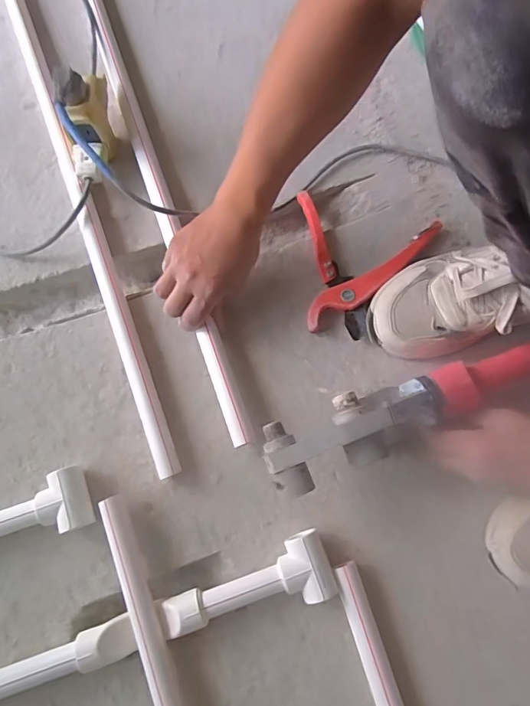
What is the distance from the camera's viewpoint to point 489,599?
0.478 meters

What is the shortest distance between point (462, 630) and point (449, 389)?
0.831ft

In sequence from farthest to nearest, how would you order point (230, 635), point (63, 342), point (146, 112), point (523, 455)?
point (146, 112), point (63, 342), point (230, 635), point (523, 455)

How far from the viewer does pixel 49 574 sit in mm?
480

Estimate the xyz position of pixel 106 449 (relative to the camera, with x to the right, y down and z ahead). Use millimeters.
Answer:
(-179, 109, 514)

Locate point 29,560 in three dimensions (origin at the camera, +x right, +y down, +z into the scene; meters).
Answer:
(-0.250, 0.220, 0.483)

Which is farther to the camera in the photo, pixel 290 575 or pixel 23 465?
pixel 23 465

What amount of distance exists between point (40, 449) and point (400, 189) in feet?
1.805

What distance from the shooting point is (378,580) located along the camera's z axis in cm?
47.8

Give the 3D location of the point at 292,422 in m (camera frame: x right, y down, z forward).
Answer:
(0.031, 0.079, 0.517)

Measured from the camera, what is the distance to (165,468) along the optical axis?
489 mm

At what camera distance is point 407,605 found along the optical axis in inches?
18.67

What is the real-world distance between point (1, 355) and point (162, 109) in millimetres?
382

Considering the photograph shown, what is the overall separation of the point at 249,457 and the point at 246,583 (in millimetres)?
127

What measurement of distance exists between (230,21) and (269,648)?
0.826 m

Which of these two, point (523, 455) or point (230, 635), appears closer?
point (523, 455)

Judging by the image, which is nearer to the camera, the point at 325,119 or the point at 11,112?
the point at 325,119

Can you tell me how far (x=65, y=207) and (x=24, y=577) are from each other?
1.464 feet

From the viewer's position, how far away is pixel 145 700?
1.474ft

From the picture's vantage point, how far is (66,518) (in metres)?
0.462

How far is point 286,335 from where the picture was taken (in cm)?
55.0

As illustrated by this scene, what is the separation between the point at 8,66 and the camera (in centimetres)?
64.9

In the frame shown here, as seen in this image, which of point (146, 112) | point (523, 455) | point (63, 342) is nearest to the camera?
point (523, 455)
